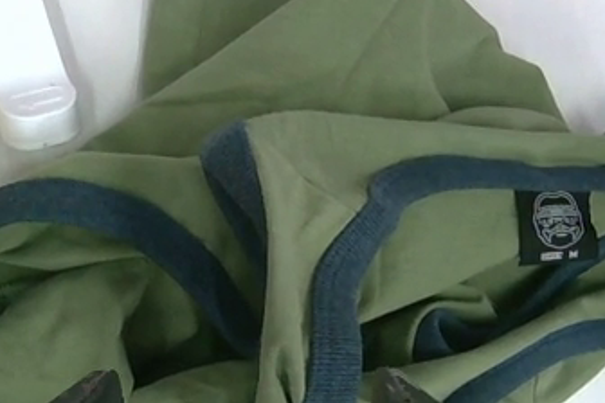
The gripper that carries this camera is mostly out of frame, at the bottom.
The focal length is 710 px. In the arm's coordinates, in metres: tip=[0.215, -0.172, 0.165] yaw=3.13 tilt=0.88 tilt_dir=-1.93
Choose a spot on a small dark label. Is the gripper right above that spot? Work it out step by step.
Small dark label: pixel (557, 231)
Where the gripper would land: (127, 332)
Error right in the image ≈ 0.181 m
Error up in the image ≈ 0.038 m
Image right, in the arm's axes = (cos(yaw), sin(yaw)) = (cos(3.13), sin(3.13)) = (-1.000, 0.012)
Image up, in the arm's axes = (-sin(yaw), cos(yaw)) = (-0.012, -1.000)
Move = error right × image right + error up × image up = 0.181 × (-1.000, 0.012) + 0.038 × (-0.012, -1.000) = (-0.181, -0.036) m
Target = tip + move = (0.215, -0.172) + (-0.181, -0.036) = (0.034, -0.208) m
Distance to move = √((-0.181)² + (-0.036)²) = 0.185 m
Lined up (within 0.02 m)? 0.185 ≥ 0.02, so no
